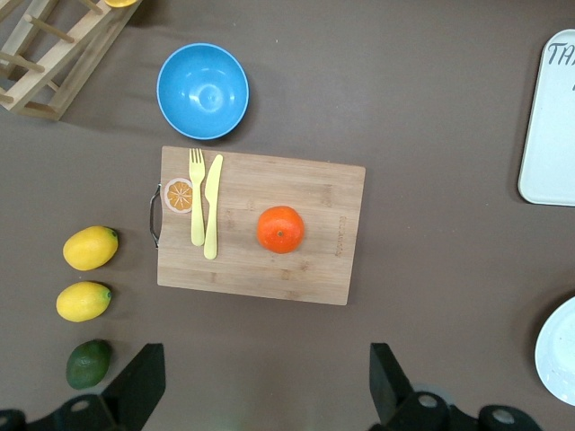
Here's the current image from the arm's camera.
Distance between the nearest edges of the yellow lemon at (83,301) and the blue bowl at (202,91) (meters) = 0.290 meters
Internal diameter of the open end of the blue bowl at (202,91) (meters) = 0.124 meters
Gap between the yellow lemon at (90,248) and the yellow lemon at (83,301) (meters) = 0.028 meters
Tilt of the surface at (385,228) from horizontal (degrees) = 0°
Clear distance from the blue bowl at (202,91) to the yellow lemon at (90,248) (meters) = 0.197 meters
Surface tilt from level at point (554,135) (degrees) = 1°
